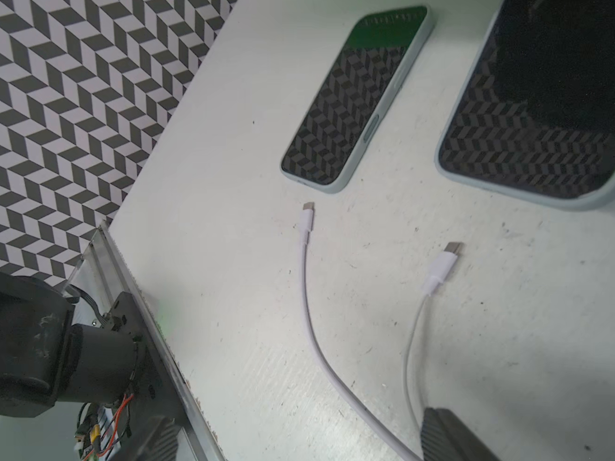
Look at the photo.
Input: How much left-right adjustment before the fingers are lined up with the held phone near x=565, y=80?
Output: 14.4cm right
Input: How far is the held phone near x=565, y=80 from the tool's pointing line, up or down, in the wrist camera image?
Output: 8.6cm up
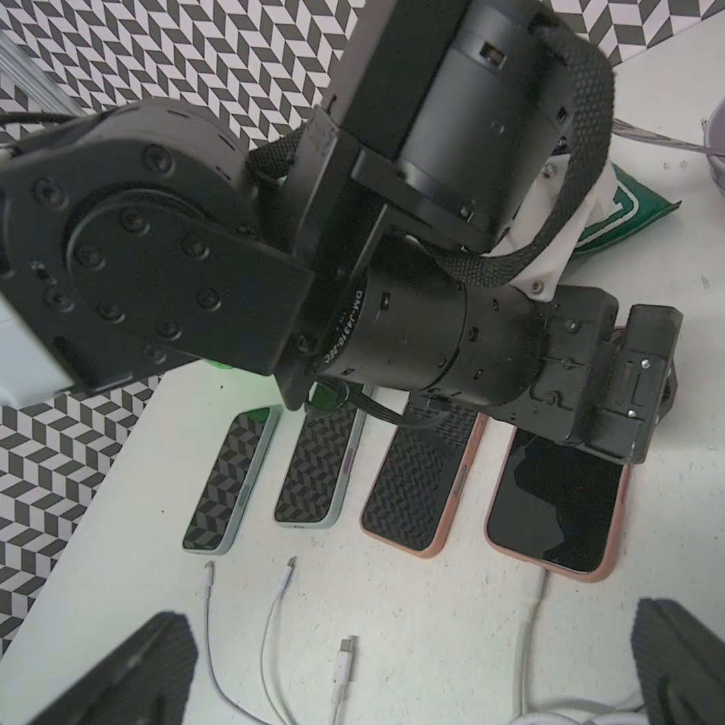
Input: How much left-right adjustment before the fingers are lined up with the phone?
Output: 10.2cm right
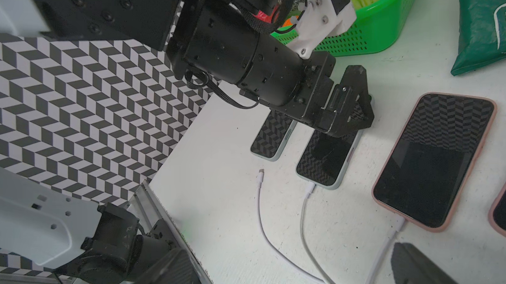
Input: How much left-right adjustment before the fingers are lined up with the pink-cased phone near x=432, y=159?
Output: 17.2cm right
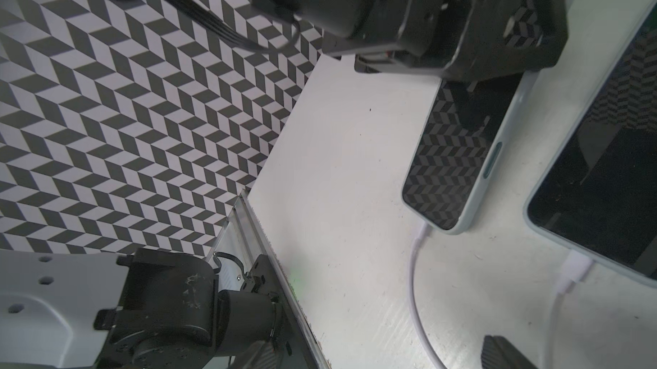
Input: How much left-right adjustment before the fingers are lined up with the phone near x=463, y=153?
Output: 7.9cm right
